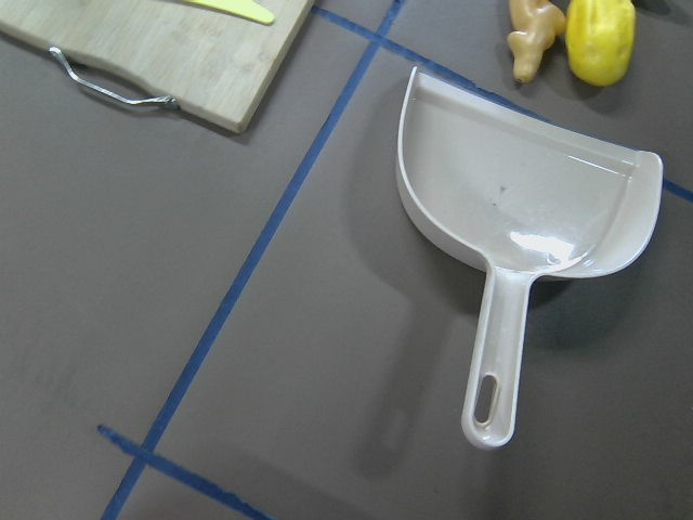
Estimate the distance that separates the dustpan seen at 520,206 and point 545,412. In inches, please.
=> ~6.8 inches
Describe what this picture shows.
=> A pale dustpan lies on a grey surface marked with blue lines, with part of a board with a metal handle at the upper left and a yellow object and a tan, knobbly object at the top right.
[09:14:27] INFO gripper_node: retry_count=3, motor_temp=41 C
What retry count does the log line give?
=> 3 retries
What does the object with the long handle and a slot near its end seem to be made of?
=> Smooth, shiny plastic
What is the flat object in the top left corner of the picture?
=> It looks like a cutting board with a metal handle.
